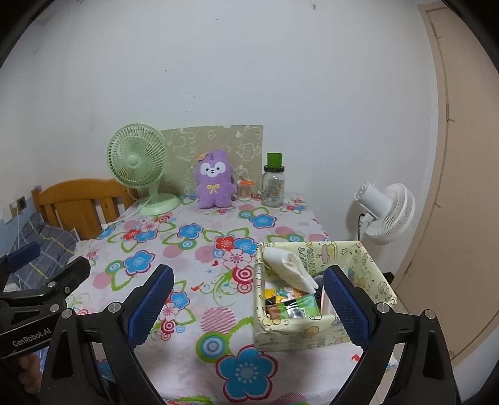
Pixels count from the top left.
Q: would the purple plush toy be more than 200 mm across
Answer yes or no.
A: No
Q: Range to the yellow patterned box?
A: 187 mm
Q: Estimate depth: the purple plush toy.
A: 660 mm
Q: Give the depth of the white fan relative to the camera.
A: 630 mm
